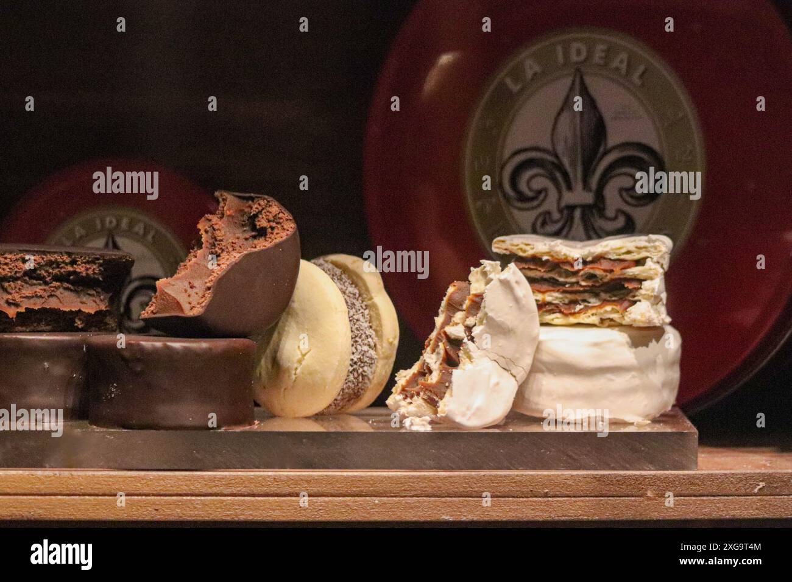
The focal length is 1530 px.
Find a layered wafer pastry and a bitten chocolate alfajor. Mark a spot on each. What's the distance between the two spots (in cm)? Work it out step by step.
Layered wafer pastry: pixel (593, 277), depth ≈ 55.7 cm
Bitten chocolate alfajor: pixel (232, 271), depth ≈ 53.2 cm
Gap across the image ≈ 12.9 cm
Depth gap = 55.7 − 53.2 = 2.5 cm
Distance = √(gap across the image² + depth gap²) = √(12.9² + 2.5²) = 13.1 cm
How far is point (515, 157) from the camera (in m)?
0.608
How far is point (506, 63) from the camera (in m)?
0.608
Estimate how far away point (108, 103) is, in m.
0.614
